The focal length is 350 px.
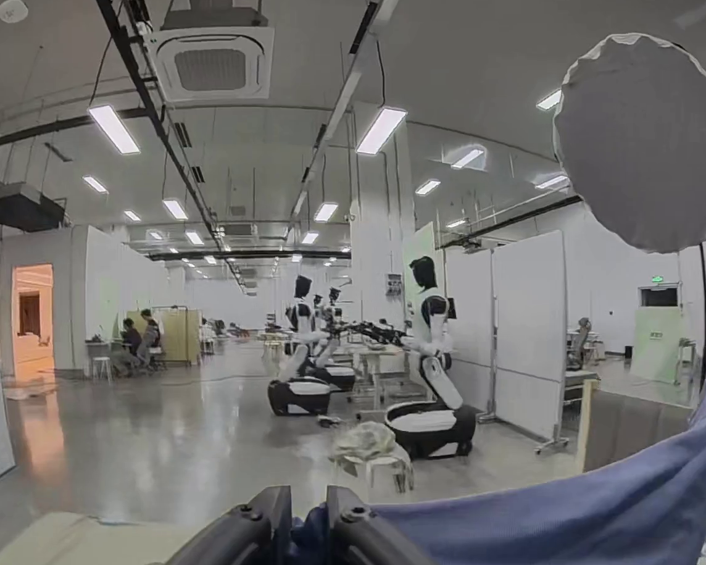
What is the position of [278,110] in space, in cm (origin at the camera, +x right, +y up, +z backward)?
(-139.6, 350.7, -650.5)

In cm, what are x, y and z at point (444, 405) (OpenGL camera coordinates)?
(76.6, -97.3, -268.0)

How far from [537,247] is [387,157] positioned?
14.549 feet

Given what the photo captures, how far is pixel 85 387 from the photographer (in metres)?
4.569

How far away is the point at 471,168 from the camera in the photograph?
8.460 metres

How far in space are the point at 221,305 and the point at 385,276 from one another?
384.7 cm

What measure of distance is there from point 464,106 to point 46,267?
9.000m

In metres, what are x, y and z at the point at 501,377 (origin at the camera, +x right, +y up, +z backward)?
(1.544, -0.919, -3.322)

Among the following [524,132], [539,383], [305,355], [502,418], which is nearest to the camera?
[539,383]

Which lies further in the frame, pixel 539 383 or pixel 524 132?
pixel 524 132

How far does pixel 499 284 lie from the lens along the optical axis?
11.279 feet

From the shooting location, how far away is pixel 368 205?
6.547 m

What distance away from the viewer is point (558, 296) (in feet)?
8.553

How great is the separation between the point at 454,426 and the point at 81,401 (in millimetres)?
4816

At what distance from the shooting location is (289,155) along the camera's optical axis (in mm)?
7889

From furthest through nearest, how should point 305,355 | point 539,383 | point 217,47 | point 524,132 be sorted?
point 524,132 > point 305,355 > point 539,383 > point 217,47

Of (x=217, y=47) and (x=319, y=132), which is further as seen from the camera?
(x=319, y=132)

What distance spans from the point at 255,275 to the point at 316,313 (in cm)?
443.4

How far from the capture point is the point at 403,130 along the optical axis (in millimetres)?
6815

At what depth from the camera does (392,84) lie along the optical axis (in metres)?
5.767

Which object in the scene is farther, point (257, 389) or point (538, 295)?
point (257, 389)

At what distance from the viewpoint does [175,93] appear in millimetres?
2813

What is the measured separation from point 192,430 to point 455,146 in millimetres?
7777
